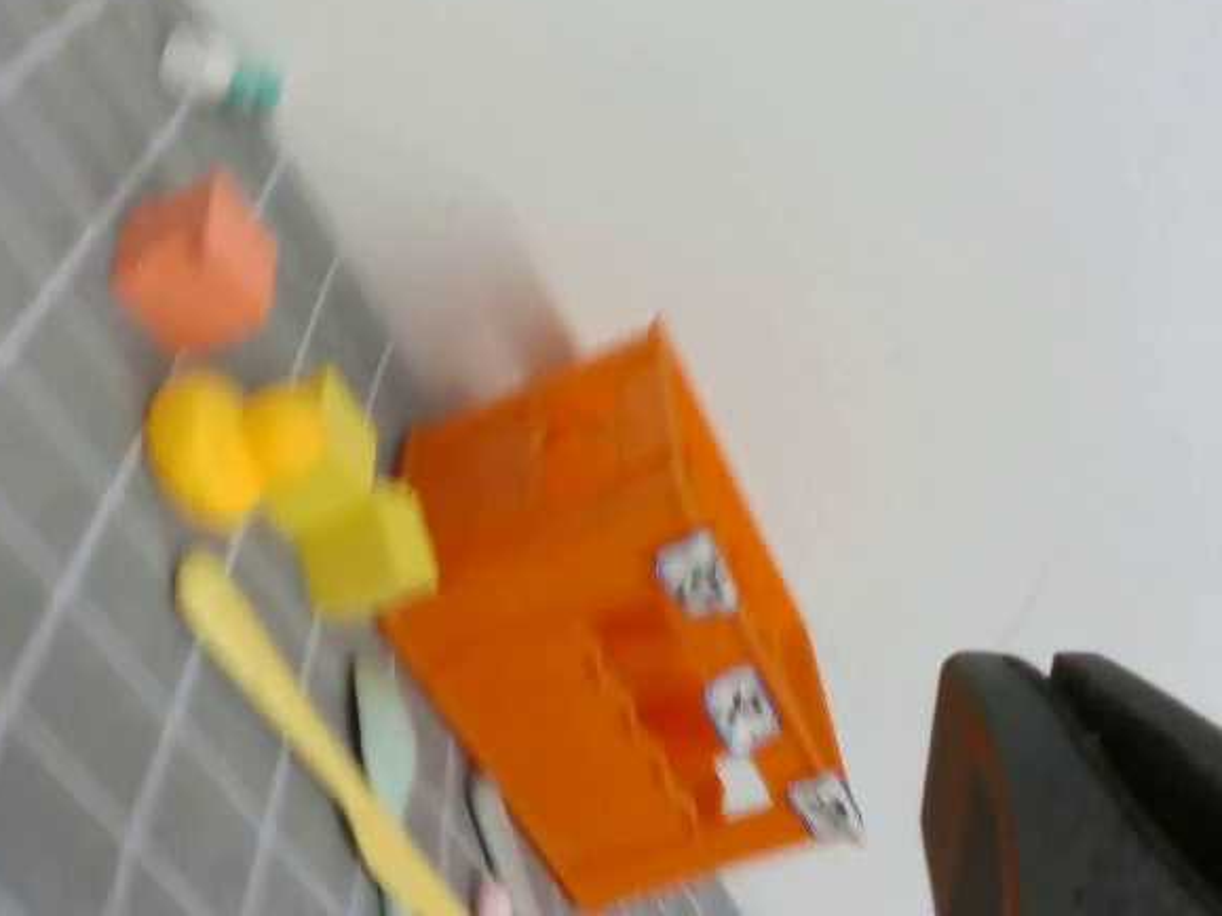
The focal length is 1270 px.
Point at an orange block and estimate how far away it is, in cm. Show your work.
Location: (197, 256)
Edge pixels: (150, 203), (244, 338)
Size in the image = √((244 - 150)² + (338 - 203)²) = 165 px
Real size ≈ 5.5 cm
Depth = focal length × real size / size in the image = 1270 × 5.5 / 165 = 42.3 cm
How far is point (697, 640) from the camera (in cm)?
49.2
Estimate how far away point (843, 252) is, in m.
0.60
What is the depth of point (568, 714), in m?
0.52
